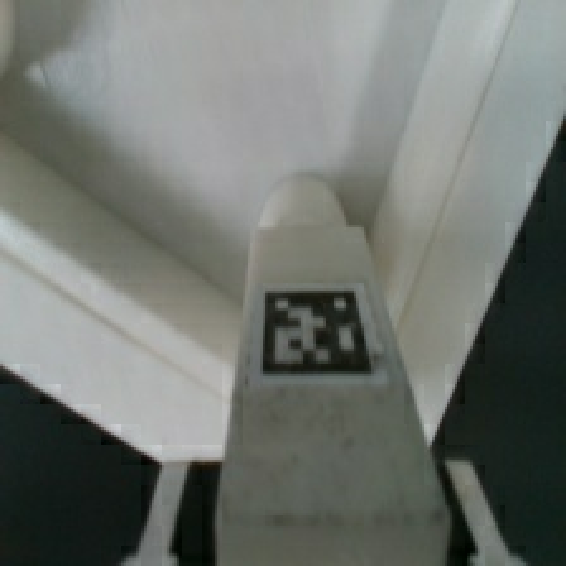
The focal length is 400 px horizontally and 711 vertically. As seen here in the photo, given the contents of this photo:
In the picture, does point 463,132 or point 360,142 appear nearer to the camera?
point 463,132

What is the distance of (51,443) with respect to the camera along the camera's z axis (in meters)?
0.161

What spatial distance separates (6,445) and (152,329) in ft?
0.290

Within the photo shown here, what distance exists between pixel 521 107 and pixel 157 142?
0.354 ft

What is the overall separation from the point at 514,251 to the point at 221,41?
0.365 feet

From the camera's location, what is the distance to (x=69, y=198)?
0.131 metres

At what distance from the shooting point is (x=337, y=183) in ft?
0.448

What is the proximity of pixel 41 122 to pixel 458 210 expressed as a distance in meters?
0.131

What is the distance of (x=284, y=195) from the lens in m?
0.133

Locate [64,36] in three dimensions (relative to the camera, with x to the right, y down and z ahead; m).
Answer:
(-0.070, -0.043, 0.125)

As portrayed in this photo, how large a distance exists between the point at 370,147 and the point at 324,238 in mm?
40

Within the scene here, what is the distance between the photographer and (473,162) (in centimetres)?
10.8

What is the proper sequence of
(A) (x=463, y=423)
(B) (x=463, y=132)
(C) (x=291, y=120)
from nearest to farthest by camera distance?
(B) (x=463, y=132) < (C) (x=291, y=120) < (A) (x=463, y=423)

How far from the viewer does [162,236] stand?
0.140 meters

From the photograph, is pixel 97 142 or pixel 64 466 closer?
pixel 97 142

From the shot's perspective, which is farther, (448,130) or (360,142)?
(360,142)

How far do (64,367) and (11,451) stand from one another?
66 millimetres

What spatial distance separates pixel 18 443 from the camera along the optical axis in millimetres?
160

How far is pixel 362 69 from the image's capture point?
0.128 meters

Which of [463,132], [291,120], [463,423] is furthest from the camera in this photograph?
[463,423]

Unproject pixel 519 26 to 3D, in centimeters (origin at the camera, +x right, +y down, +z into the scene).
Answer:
(5.8, -3.6, 10.0)

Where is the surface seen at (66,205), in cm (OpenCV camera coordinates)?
(-7.0, -1.3, 12.7)

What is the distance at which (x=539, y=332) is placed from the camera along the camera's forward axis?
6.03 inches
